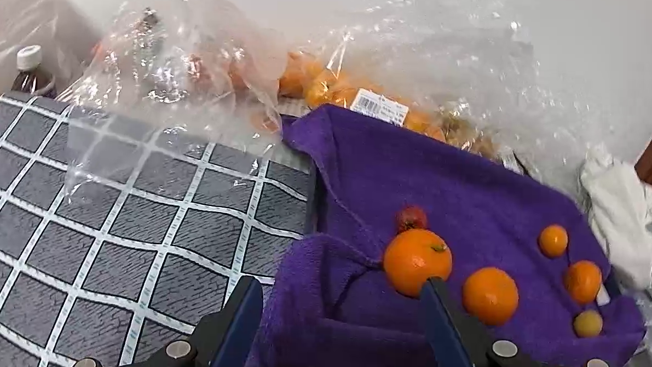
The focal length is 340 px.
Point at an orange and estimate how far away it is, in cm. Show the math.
Position in the image: (418, 256)
Edge pixels: (387, 277), (445, 243)
Size in pixels = sqrt((445 - 387)^2 + (277 - 243)^2) = 67 px
Actual size: about 4.0 cm
Distance from the camera = focal length * actual size / size in pixels = 340 * 4.0 / 67 = 20.3 cm
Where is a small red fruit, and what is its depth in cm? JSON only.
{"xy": [409, 218], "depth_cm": 23.3}
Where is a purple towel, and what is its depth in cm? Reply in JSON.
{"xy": [339, 334], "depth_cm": 13.2}
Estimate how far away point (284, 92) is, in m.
0.355
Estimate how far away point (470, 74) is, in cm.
39.0
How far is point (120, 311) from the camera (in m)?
0.129
